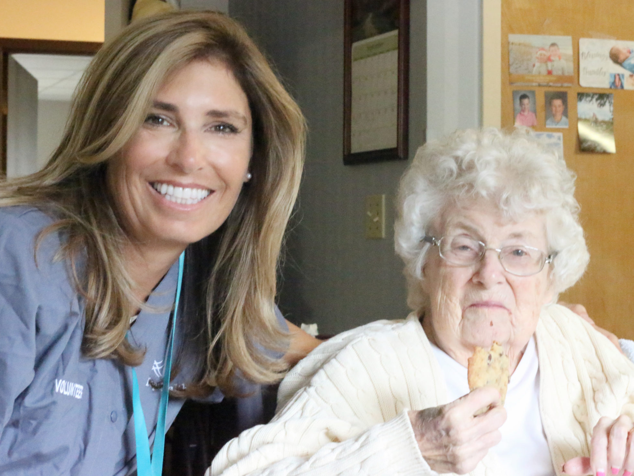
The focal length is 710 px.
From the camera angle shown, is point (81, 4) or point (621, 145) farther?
point (81, 4)

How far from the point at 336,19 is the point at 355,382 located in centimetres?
167

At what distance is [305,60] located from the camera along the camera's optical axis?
2865mm

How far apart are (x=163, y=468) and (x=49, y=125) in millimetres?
8143

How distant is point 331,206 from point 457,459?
1.61m

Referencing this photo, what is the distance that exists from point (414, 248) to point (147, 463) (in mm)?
680

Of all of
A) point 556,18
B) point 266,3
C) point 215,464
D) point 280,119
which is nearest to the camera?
point 215,464

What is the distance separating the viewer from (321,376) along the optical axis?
1386mm

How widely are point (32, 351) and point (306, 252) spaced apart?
1.74 m

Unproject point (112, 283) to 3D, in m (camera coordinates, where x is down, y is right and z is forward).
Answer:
(0.08, -0.38, 1.32)

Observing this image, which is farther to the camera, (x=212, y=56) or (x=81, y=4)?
(x=81, y=4)

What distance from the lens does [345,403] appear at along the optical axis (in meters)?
1.36

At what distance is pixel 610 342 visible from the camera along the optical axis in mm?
1537

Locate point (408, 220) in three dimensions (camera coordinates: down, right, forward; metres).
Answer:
(-0.04, 0.19, 1.47)

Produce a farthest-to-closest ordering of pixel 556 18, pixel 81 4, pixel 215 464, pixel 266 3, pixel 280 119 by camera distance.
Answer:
pixel 81 4 > pixel 266 3 > pixel 556 18 > pixel 280 119 > pixel 215 464

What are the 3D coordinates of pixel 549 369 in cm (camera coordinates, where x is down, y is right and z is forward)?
(27, 48, 146)

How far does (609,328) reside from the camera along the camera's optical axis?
96.3 inches

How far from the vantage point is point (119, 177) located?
4.42ft

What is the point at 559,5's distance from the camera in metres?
2.35

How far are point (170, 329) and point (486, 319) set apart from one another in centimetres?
66

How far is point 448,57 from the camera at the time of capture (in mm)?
2143

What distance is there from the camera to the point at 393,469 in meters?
1.15
